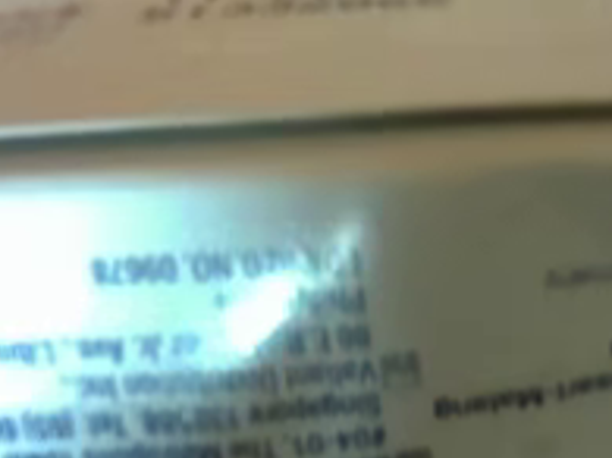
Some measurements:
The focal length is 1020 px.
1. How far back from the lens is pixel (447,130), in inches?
1.8
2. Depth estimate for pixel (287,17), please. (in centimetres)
6.3
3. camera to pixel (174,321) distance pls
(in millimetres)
49
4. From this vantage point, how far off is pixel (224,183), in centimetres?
4.6
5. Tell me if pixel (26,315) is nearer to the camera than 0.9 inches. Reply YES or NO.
NO.
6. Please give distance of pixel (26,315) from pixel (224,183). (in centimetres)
1.1
